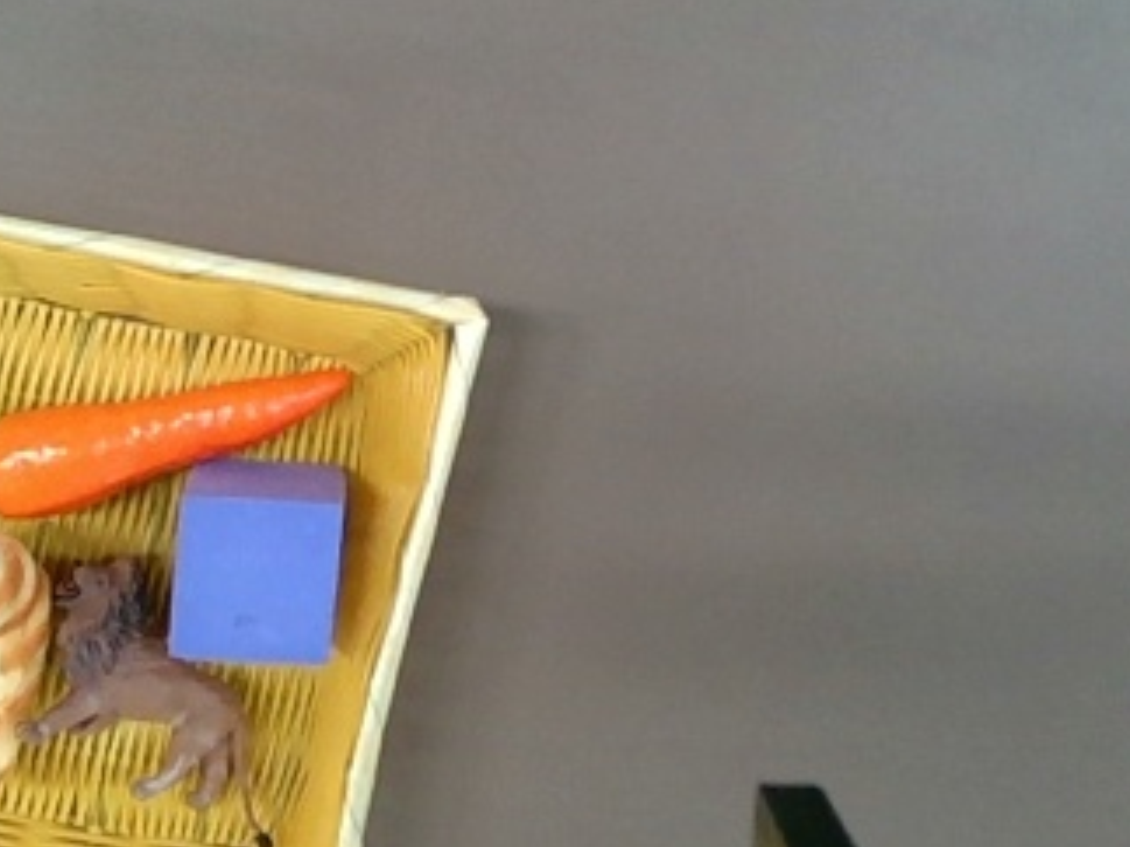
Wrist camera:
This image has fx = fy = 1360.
To get to the carrot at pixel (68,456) in this view, which way must the purple block at pixel (260,523) slide, left or right?
left
Quick check: is the purple block at pixel (260,523) less than 4 cm wide? (yes/no)
no
